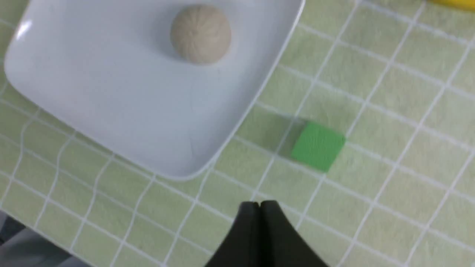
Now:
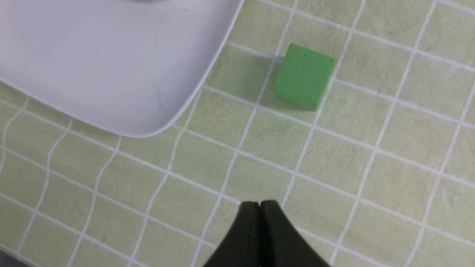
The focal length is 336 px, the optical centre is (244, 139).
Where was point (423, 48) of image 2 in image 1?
[427, 124]
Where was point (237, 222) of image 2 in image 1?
on the gripper
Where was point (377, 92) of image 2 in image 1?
[381, 156]
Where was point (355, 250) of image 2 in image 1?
out of view
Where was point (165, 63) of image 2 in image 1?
[198, 111]
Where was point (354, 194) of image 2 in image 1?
[351, 237]
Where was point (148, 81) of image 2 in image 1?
[183, 126]
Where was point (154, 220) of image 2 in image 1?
[183, 238]
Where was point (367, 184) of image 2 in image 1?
[361, 231]
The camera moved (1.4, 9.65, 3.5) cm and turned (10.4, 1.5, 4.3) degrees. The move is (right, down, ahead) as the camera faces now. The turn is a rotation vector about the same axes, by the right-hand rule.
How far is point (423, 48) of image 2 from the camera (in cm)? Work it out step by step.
In image 1: (427, 124)
Lens distortion: small
With the camera's turn undone = (427, 124) rotated by (-10.4, -1.5, -4.3) degrees = (417, 172)
Shift in y = 172 - 48 = 124 px
Pixels from centre = 172 - 139 = 33 px
Depth = (focal length * move down - pixels from centre * move ahead) / shift = (336 * 9.65 - 33 * 3.5) / 124 = (3242.4 - 115.5) / 124 = 3126.9 / 124 = 25.2 cm
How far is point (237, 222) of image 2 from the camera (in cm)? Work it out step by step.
In image 1: it moves with the camera, so can't triangulate
Estimated depth: about 9.8 cm
